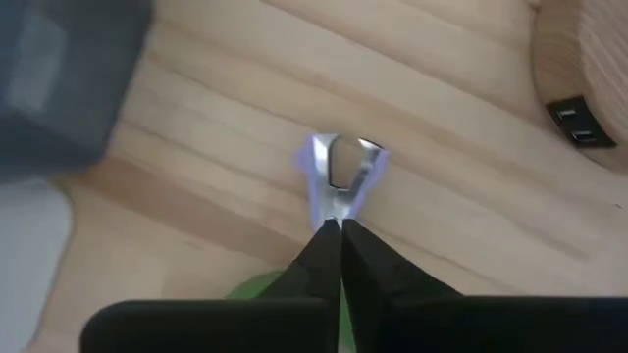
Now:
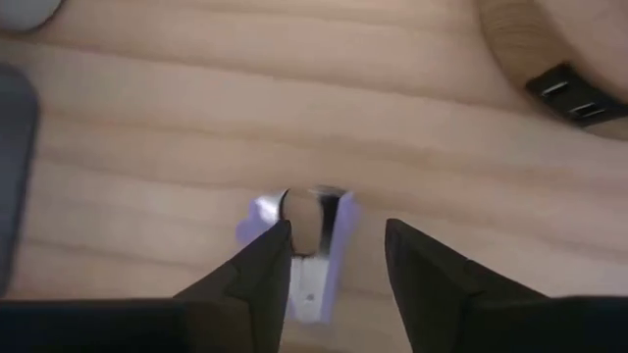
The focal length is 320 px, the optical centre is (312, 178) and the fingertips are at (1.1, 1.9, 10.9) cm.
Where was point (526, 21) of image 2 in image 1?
[563, 54]
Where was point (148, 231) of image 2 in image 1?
[220, 139]
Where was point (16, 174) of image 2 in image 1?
[125, 64]
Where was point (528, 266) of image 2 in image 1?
[497, 239]
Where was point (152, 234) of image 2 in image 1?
[223, 142]
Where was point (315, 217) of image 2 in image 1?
[356, 161]
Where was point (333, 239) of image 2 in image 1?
[364, 182]
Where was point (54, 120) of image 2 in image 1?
[165, 29]
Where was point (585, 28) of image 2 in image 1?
[606, 72]
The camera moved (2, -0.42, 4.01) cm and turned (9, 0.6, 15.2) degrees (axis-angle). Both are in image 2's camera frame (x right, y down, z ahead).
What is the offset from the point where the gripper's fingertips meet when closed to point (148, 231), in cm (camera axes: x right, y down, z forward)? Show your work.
Same point in image 1: (220, 139)
Lens distortion: small
With the camera's turn undone = (220, 139) rotated by (-9, -0.6, -15.2) degrees = (216, 215)
Parallax in x = 216 − 148 = 68 px
Pixels from centre = 216 − 312 = -96 px
Depth = (focal length × move right − pixels from centre × move ahead) / parallax = (320 × 2 − (-96) × 4.01) / 68 = (640 − (-384.96)) / 68 = 1024.96 / 68 = 15.1 cm
Right of the camera = (x − centre x) × depth / focal length = (148 − 312) × 15.1 / 320 = -7.7 cm
Down from the camera = (y − centre y) × depth / focal length = (231 − 178) × 15.1 / 320 = 2.5 cm
Offset = (right, down, depth) − fingertips = (-7.7, 2.5, 15.1) − (1.1, 1.9, 10.9) = (-8.8, 0.6, 4.2) cm
Would the fingertips close on that exact spot? no
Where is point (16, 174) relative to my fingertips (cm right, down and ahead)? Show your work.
Same point in image 1: (125, 64)
Lens distortion: small
With the camera's turn undone = (125, 64) rotated by (-9, -0.6, -15.2) degrees = (110, 168)
Parallax in x = 110 − 16 = 94 px
Pixels from centre = 110 − 312 = -202 px
Depth = (focal length × move right − pixels from centre × move ahead) / parallax = (320 × 2 − (-202) × 4.01) / 94 = (640 − (-810.02)) / 94 = 1450.02 / 94 = 15.4 cm
Right of the camera ≈ -14.5 cm
Down from the camera ≈ -0.2 cm
Offset = (right, down, depth) − fingertips = (-14.5, -0.2, 15.4) − (1.1, 1.9, 10.9) = (-15.6, -2.1, 4.5) cm
Would the fingertips close on that exact spot? no
